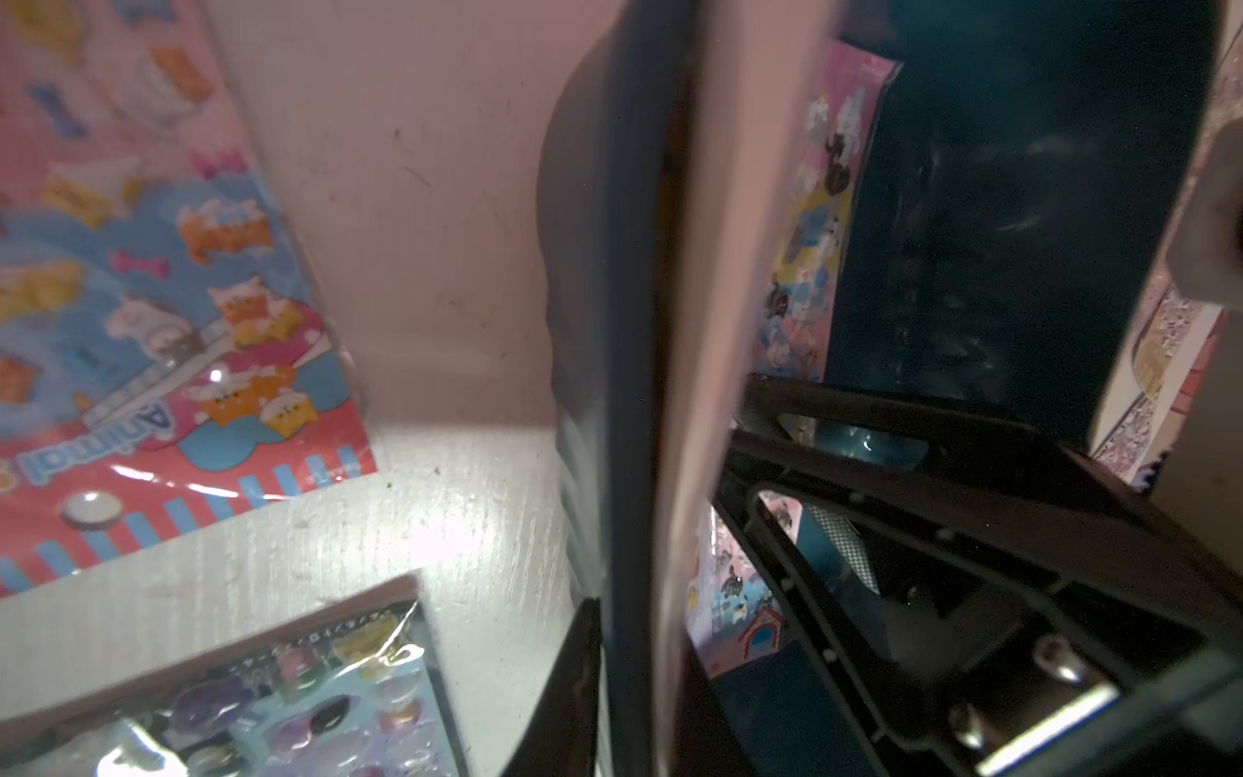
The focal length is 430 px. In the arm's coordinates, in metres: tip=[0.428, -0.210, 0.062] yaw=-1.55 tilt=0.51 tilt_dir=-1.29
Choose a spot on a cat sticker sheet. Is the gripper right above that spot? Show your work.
Cat sticker sheet: at (179, 411)
Where the gripper would land: (553, 513)
Offset right in the picture ≈ -0.074 m
Offset up in the picture ≈ 0.047 m
Picture right, in the arm's axes = (cos(yaw), sin(yaw)) = (cos(-1.55), sin(-1.55)) = (0.021, -1.000)
Picture up, in the arm's axes = (-sin(yaw), cos(yaw)) = (1.000, 0.021)
Move = offset right × picture right + offset up × picture up = -0.074 × (0.021, -1.000) + 0.047 × (1.000, 0.021) = (0.045, 0.075) m
New position = tip + move = (0.428, -0.210) + (0.045, 0.075) = (0.473, -0.135) m
Distance to move = √(0.045² + 0.075²) = 0.087 m
Lined up (within 0.02 m)? 0.087 ≥ 0.02, so no
